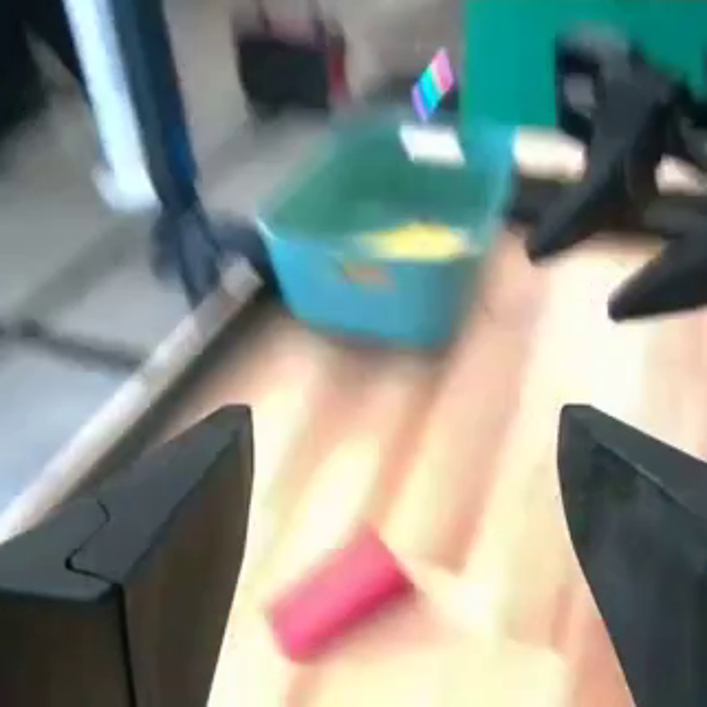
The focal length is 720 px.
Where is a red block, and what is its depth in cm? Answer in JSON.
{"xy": [355, 584], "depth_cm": 30.9}
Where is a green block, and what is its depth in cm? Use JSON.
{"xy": [516, 23], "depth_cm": 142.2}
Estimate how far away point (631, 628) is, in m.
0.085
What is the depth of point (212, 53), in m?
3.933
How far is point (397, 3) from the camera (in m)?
4.009
